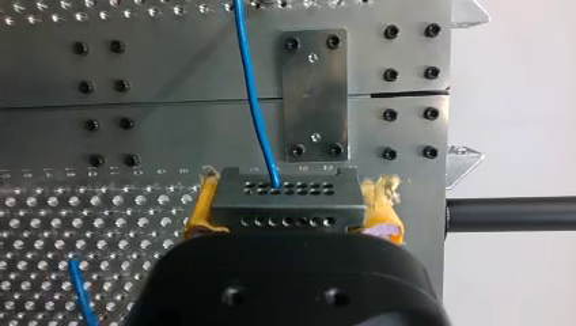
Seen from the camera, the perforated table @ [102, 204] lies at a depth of 14.0 inches.
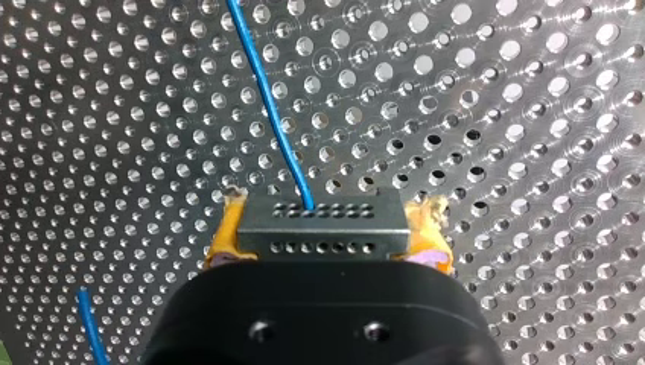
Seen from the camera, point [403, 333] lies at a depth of 2.8 inches.
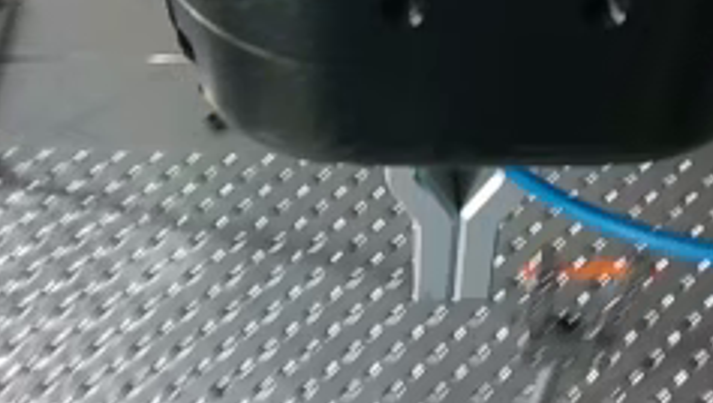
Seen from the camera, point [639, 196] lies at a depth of 18.4 inches.
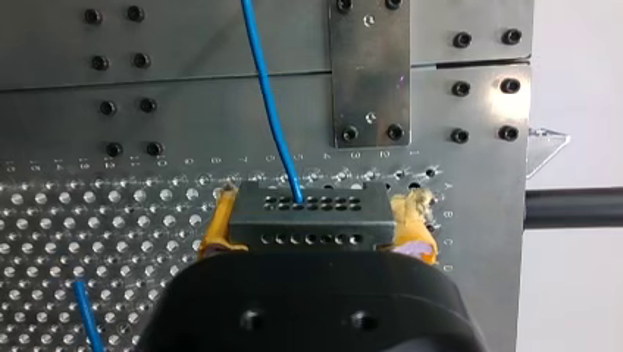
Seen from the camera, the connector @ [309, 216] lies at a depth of 4.4 inches.
